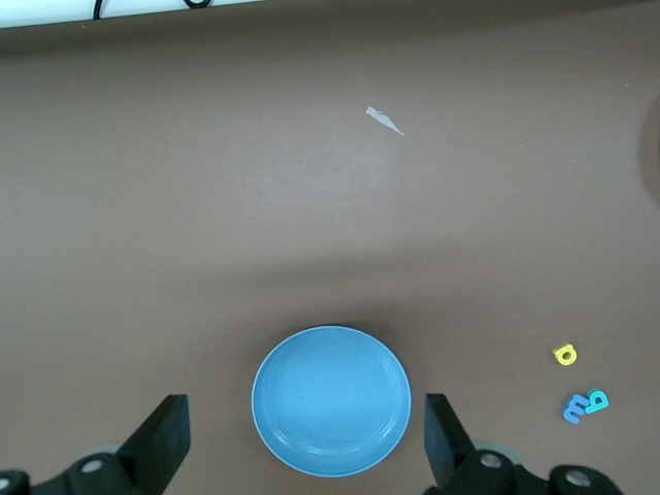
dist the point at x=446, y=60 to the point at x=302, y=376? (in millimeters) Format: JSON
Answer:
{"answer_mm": 432}
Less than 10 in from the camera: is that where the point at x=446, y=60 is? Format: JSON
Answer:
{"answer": false}
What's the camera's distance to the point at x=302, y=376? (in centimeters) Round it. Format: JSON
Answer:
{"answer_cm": 51}
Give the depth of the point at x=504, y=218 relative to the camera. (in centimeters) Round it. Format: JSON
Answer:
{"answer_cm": 50}
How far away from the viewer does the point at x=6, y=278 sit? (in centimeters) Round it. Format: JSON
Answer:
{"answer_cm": 51}
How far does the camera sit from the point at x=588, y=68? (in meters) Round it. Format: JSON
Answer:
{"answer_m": 0.48}
